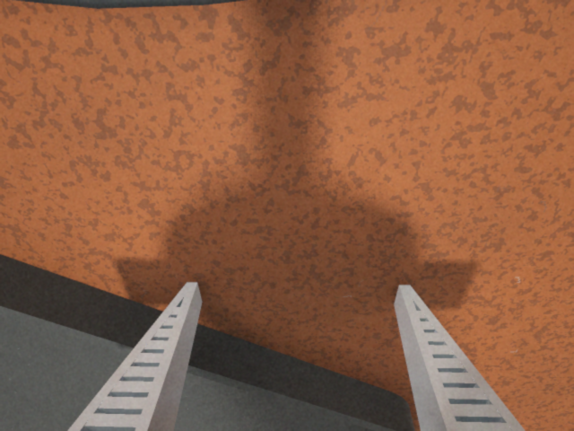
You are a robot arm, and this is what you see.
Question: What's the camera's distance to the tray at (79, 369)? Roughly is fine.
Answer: 160 millimetres

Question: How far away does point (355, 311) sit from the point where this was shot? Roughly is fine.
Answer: 137 millimetres

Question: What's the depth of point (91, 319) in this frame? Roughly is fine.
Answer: 124 millimetres

